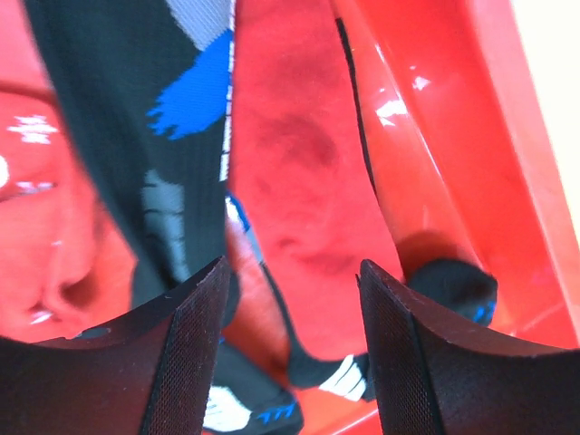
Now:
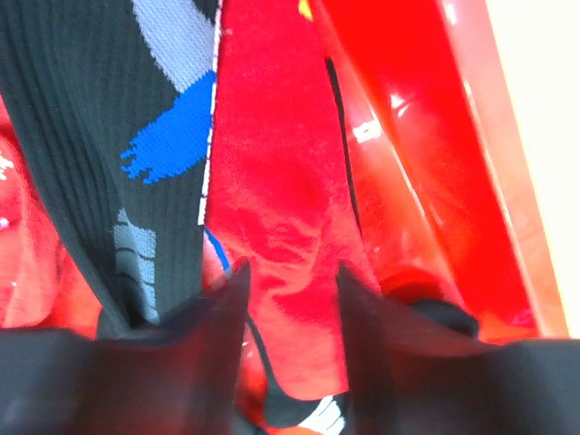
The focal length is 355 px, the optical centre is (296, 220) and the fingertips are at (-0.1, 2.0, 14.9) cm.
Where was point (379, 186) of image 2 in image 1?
[396, 150]
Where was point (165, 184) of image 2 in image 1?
[190, 140]
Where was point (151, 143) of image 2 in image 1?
[176, 101]
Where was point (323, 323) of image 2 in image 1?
[342, 280]
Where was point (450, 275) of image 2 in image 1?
[468, 236]
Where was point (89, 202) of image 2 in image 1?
[120, 162]
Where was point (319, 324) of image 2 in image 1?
[338, 282]
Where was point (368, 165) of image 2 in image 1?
[385, 128]
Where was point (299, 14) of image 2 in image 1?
out of view
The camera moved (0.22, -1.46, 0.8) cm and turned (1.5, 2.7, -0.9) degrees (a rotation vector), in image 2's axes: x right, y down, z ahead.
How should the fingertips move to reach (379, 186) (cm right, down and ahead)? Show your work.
Match in image 1: (396, 150)
Lens distortion: small
Corrected for the turn = (396, 150) rotated by (-1.5, -2.7, 0.9) degrees = (379, 162)
Parallax in y = 162 − 186 = -24 px
Pixels from centre = 162 − 220 = -58 px
Depth = (focal length × move down − pixels from centre × move ahead) ÷ parallax = (355 × (-1.46) − (-58) × 0.8) ÷ (-24) = (-518.3 − (-46.4)) ÷ (-24) = -471.9 ÷ (-24) = 19.7 cm
Right of the camera = (x − centre x) × depth ÷ focal length = (379 − 296) × 19.7 ÷ 355 = 4.6 cm
Down from the camera = (y − centre y) × depth ÷ focal length = (186 − 220) × 19.7 ÷ 355 = -1.9 cm
From the fingertips = (right, down, depth) − fingertips = (4.6, -1.9, 19.7) − (-0.1, 2.0, 14.9) = (4.7, -3.9, 4.8) cm
Is that point where the fingertips would close? no
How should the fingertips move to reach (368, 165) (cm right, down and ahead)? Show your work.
Match in image 1: (385, 128)
Lens distortion: small
Corrected for the turn = (385, 128) rotated by (-1.5, -2.7, 0.9) degrees = (368, 140)
Parallax in y = 140 − 165 = -25 px
Pixels from centre = 140 − 220 = -80 px
Depth = (focal length × move down − pixels from centre × move ahead) ÷ parallax = (355 × (-1.46) − (-80) × 0.8) ÷ (-25) = (-518.3 − (-64)) ÷ (-25) = -454.3 ÷ (-25) = 18.2 cm
Right of the camera = (x − centre x) × depth ÷ focal length = (368 − 296) × 18.2 ÷ 355 = 3.7 cm
Down from the camera = (y − centre y) × depth ÷ focal length = (165 − 220) × 18.2 ÷ 355 = -2.8 cm
From the fingertips = (right, down, depth) − fingertips = (3.7, -2.8, 18.2) − (-0.1, 2.0, 14.9) = (3.8, -4.8, 3.3) cm
Is that point where the fingertips would close? no
